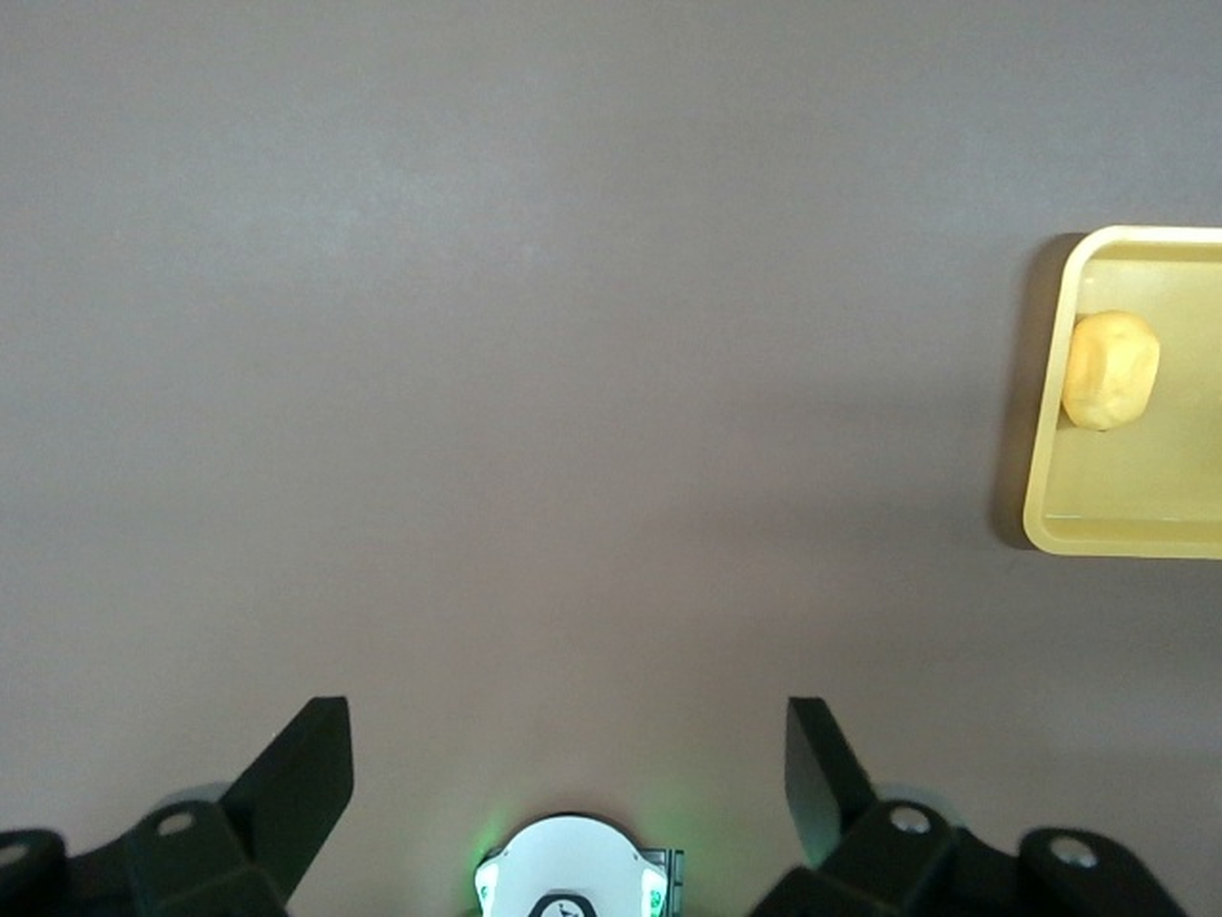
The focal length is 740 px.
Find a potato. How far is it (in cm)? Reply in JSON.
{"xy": [1114, 344], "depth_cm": 53.9}
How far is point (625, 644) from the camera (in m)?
0.640
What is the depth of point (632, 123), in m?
0.541
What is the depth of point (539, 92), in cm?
53.8
